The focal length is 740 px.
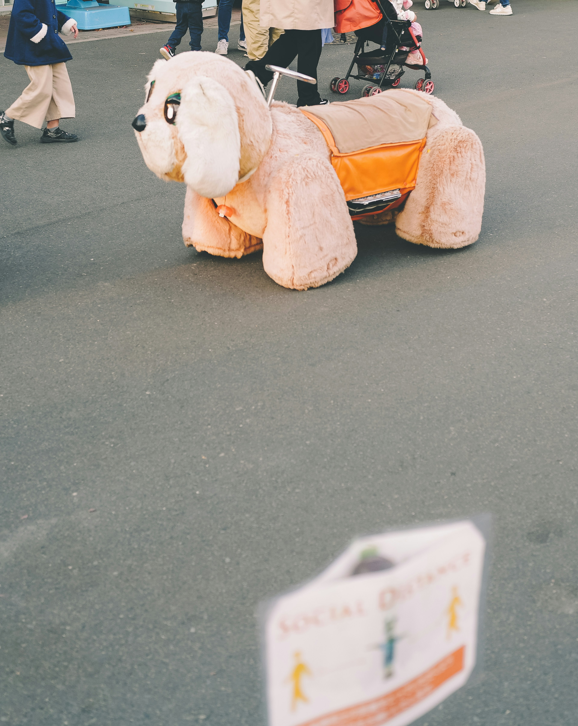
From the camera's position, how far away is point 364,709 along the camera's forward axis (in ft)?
3.41

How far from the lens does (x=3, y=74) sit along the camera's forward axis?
8375mm

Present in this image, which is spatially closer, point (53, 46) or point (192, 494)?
point (192, 494)

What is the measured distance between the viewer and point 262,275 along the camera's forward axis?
4211 millimetres

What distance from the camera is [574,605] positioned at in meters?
2.19

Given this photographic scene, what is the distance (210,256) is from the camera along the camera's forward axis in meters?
4.45

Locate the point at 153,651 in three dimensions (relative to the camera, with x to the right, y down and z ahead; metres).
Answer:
(-0.38, 0.81, 2.08)

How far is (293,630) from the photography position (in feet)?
3.18

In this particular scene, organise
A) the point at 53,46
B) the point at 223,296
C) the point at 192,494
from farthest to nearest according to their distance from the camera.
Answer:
the point at 53,46 → the point at 223,296 → the point at 192,494

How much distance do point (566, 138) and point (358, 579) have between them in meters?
6.46

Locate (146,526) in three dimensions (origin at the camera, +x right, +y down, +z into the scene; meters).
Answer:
(-0.48, 0.55, 2.50)

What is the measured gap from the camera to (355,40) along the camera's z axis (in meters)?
10.2

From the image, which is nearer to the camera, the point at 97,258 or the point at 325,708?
the point at 325,708

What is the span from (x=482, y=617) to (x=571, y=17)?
1259 centimetres

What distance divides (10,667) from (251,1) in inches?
287

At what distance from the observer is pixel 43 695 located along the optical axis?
6.45ft

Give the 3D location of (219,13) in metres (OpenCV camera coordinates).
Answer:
(-0.89, -4.44, 9.41)

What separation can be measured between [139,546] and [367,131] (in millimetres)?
2580

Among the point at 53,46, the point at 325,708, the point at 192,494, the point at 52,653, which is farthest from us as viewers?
the point at 53,46

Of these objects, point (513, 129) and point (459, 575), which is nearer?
point (459, 575)

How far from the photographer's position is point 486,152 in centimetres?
618

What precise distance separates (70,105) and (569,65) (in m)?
6.22

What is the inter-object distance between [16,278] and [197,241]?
105cm
